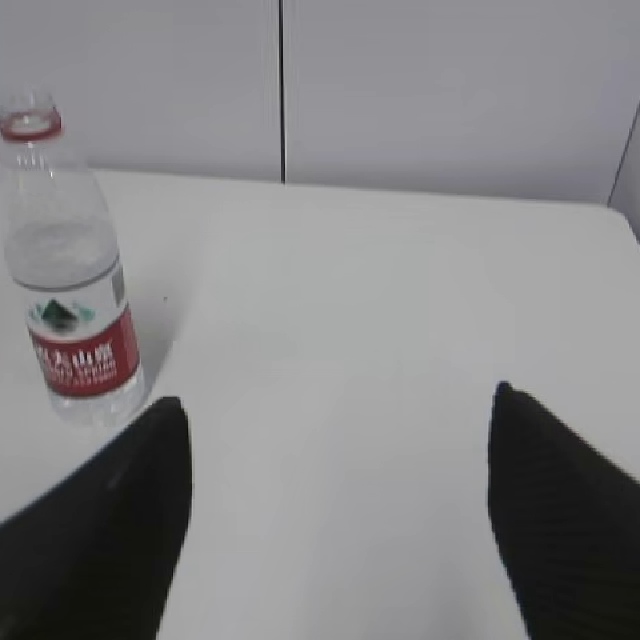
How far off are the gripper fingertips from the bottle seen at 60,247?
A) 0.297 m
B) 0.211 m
A
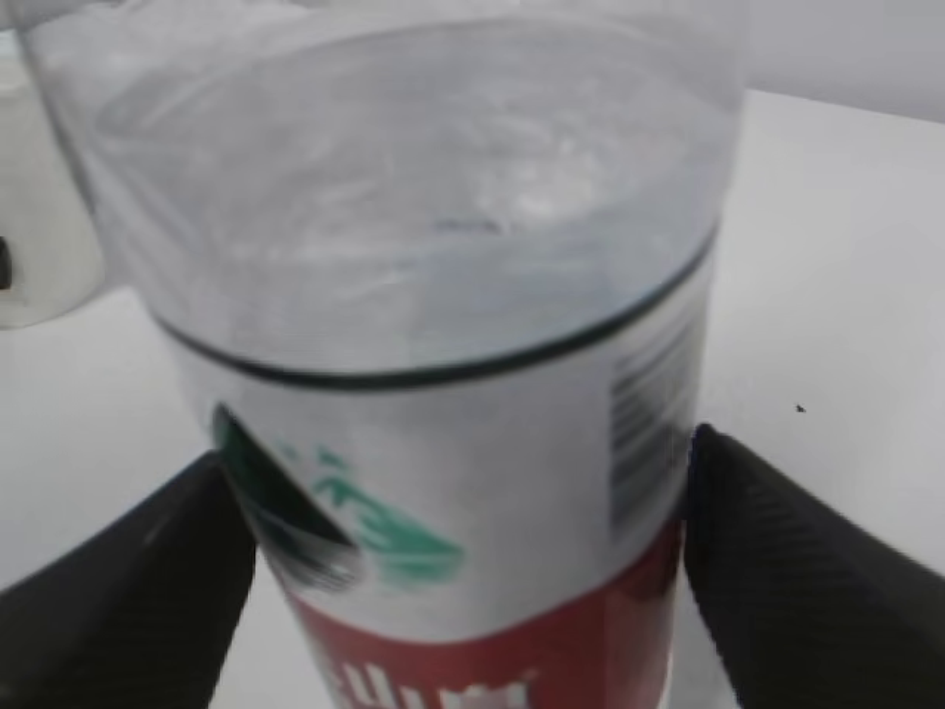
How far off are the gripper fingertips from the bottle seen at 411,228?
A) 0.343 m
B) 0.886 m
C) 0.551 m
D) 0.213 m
D
